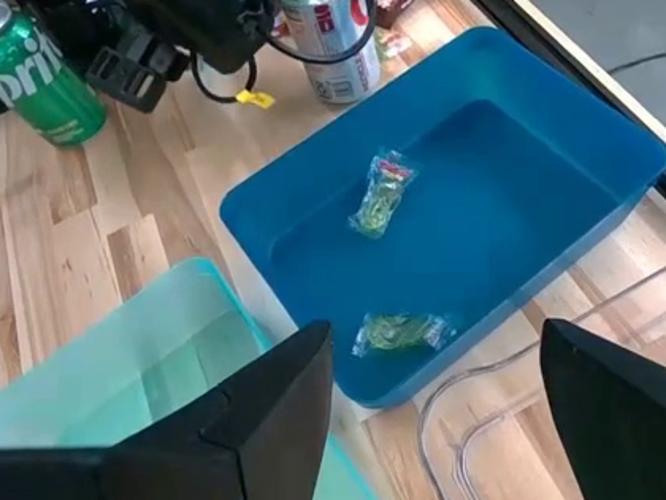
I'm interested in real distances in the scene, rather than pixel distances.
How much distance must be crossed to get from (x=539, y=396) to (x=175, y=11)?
34.1 centimetres

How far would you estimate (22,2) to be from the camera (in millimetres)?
509

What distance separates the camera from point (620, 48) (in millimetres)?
1495

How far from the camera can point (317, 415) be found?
89 millimetres

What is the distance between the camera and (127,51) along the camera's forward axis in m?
0.440

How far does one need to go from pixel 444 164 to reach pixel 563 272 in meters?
0.133

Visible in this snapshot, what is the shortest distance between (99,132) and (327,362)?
515 mm

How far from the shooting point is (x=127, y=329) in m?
0.365

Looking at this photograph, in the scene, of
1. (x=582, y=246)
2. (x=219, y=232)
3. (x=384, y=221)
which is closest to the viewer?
(x=582, y=246)

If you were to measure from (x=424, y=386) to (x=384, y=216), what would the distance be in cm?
13.7

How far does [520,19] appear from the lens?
1.502ft

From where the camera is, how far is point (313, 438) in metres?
0.087

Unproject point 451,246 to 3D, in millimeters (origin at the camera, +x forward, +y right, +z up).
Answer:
(386, 91, 2)

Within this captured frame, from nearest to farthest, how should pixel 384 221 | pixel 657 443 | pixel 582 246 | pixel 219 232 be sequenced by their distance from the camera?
pixel 657 443, pixel 582 246, pixel 384 221, pixel 219 232

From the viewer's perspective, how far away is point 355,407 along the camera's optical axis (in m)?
0.348

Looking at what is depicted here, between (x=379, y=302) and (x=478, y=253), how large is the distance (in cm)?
8.2

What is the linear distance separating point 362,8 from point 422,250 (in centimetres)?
19.7

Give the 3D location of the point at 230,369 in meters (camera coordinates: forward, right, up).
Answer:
(0.384, -0.072, -0.086)

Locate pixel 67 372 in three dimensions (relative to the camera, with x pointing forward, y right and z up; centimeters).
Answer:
(35.8, -17.1, -8.0)

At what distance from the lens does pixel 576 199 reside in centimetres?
37.4

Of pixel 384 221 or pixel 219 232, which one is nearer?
pixel 384 221

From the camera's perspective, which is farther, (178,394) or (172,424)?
(178,394)

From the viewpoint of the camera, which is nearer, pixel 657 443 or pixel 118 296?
pixel 657 443
